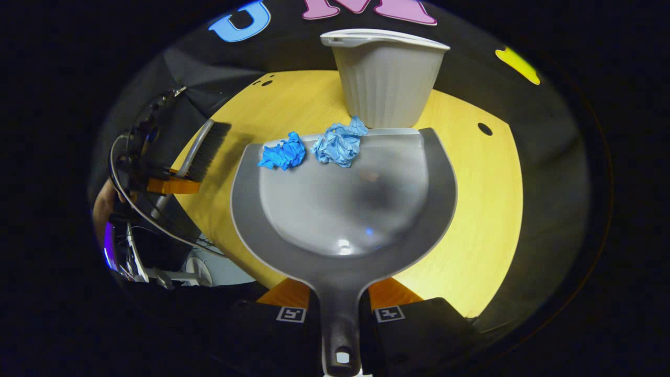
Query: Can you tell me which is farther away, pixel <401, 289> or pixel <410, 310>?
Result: Pixel <401, 289>.
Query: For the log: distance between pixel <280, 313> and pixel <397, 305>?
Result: 0.064 m.
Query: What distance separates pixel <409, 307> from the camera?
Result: 0.061 m.
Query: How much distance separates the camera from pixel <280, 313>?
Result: 0.060 m.
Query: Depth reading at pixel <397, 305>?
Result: 0.070 m.
